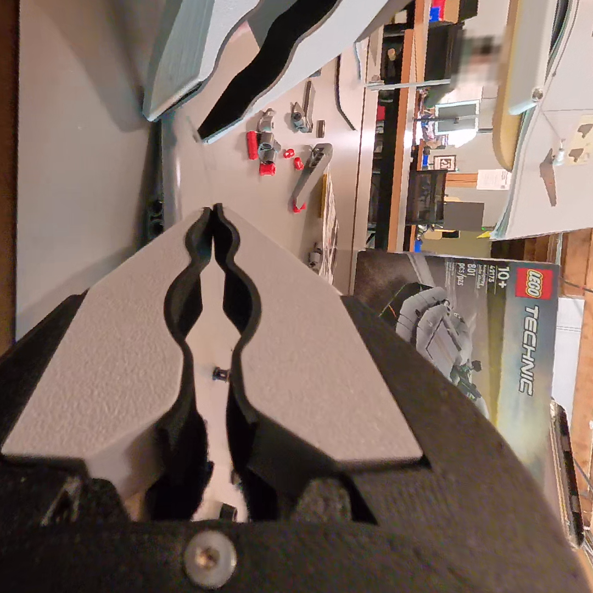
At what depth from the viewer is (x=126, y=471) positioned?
2.60 inches

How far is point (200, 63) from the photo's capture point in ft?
0.409

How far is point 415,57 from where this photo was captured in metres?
1.910

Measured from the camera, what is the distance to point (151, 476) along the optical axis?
7.4 cm

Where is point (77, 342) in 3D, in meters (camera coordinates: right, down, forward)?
(-0.042, 0.009, 0.077)

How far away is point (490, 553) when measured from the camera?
63 mm

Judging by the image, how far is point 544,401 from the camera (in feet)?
2.220

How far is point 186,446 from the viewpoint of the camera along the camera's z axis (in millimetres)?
203

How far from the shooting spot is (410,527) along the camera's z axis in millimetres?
63

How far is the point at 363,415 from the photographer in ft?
0.248
